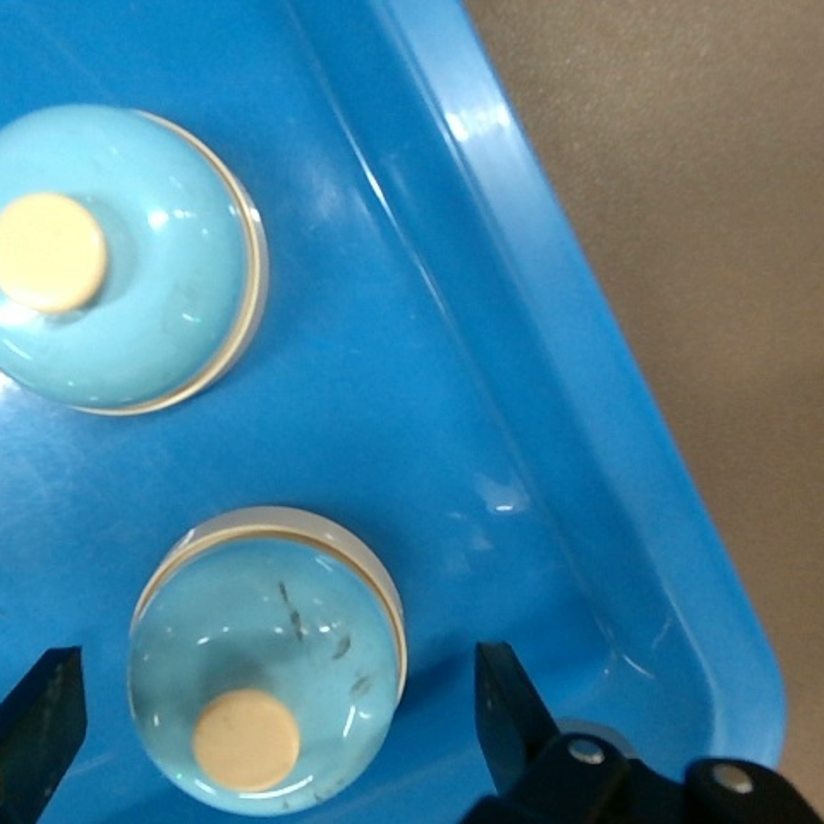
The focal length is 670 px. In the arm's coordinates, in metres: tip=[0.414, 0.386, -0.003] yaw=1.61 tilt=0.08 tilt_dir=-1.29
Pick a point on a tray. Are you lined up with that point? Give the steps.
Tray: at (435, 393)
Going straight down, the gripper lands at: (279, 656)
Gap right in the picture ≈ 0.038 m
Gap up in the picture ≈ 0.065 m
Picture right, in the arm's axes = (cos(yaw), sin(yaw)) = (cos(1.61), sin(1.61)) = (-0.039, 0.999)
Picture up, in the arm's axes = (-sin(yaw), cos(yaw)) = (-0.999, -0.039)
Move = gap right * picture right + gap up * picture up = 0.038 * (-0.039, 0.999) + 0.065 * (-0.999, -0.039) = (-0.066, 0.035) m
Goal = tip + move = (0.414, 0.386) + (-0.066, 0.035) = (0.348, 0.421) m
Length of the move = sqrt((-0.066)^2 + 0.035^2) = 0.075 m
Lined up (within 0.02 m)? 0.075 >= 0.02, so no
